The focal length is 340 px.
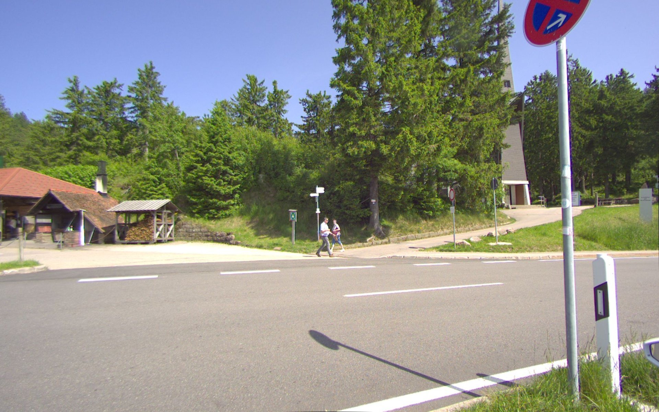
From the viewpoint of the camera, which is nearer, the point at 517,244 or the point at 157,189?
the point at 517,244

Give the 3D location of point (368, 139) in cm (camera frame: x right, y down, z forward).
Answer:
(193, -347, 1772)

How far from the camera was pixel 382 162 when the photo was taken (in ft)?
58.5

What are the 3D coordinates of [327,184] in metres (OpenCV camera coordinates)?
(-0.31, -1.70, 25.20)

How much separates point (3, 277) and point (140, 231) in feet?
52.3

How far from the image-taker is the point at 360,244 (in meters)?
19.2

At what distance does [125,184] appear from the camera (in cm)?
3512

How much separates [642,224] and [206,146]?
2888cm

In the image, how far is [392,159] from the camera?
63.7 ft

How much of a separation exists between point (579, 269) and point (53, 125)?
70.9 m

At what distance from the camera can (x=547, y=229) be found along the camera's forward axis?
20.1m

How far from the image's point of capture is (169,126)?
29.5 metres

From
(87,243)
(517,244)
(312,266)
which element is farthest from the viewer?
(87,243)

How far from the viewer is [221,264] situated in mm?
10137

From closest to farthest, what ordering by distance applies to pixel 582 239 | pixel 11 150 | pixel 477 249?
pixel 477 249, pixel 582 239, pixel 11 150

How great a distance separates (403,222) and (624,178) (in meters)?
75.9

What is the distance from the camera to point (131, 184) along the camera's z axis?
28847mm

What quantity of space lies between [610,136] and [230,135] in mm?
54005

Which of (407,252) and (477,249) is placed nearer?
(407,252)

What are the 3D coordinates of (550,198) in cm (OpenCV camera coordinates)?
(4047, -173, 6266)

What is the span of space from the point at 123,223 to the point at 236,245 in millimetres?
9725

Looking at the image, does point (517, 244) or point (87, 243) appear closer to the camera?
point (517, 244)

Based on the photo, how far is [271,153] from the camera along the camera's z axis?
27.5m
